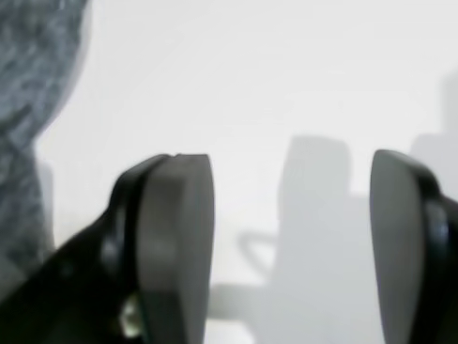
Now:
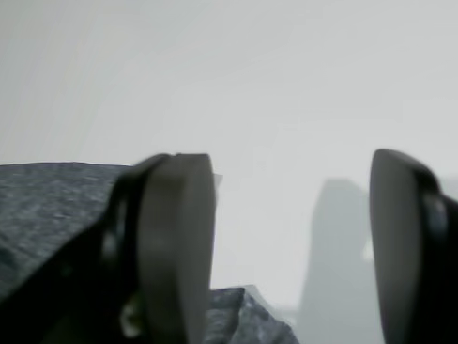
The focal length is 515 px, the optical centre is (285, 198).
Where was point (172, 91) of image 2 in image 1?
out of view
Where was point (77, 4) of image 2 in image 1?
out of view
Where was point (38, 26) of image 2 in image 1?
out of view
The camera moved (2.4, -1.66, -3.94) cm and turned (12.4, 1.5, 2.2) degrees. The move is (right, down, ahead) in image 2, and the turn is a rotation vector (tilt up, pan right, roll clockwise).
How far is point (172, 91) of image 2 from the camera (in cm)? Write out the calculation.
Same point in image 1: out of view, so can't triangulate
Depth ≈ 24.7 cm
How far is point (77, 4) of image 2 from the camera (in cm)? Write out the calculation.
Same point in image 1: out of view, so can't triangulate
Depth ≈ 27.4 cm
